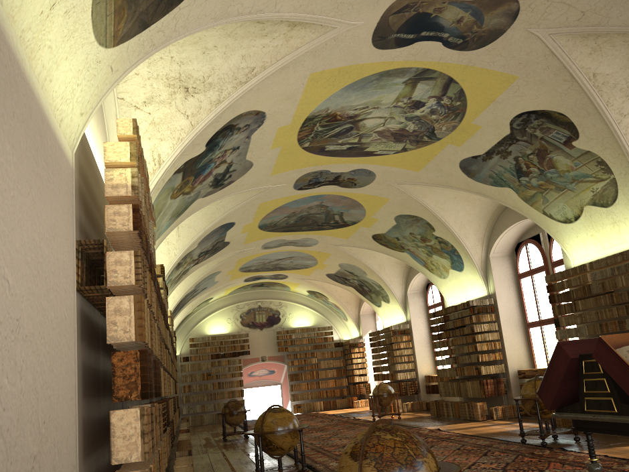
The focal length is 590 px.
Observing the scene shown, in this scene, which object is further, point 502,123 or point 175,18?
point 502,123

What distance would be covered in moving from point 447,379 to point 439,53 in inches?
646

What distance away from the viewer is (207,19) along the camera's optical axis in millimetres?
7213

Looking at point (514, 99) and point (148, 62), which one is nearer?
point (148, 62)

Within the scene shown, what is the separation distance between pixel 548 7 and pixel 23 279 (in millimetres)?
9173

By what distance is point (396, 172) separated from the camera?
669 inches

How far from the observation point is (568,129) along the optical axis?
12.7 meters

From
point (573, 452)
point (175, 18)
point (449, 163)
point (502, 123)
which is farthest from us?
point (449, 163)

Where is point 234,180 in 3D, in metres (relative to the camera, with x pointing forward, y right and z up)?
(14.67, -1.96, 1.36)

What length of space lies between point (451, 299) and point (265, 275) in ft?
39.3

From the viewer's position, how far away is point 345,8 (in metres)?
9.03

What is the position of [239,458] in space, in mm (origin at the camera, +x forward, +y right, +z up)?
(15727, -1993, -5920)

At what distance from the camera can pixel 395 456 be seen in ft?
16.0

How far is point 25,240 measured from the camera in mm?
3769

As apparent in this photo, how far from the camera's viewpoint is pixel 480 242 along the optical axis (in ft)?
65.4

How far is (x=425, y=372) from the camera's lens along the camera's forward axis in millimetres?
26701

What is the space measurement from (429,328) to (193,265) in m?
11.8

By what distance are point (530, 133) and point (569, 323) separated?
485 centimetres

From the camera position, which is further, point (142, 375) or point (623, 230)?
point (623, 230)

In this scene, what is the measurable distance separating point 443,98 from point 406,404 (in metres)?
16.7

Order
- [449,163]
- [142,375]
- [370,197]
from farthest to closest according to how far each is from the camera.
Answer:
[370,197] → [449,163] → [142,375]

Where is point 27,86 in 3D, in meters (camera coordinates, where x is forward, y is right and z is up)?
(4.05, -1.94, 1.01)

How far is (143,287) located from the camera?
20.5 ft
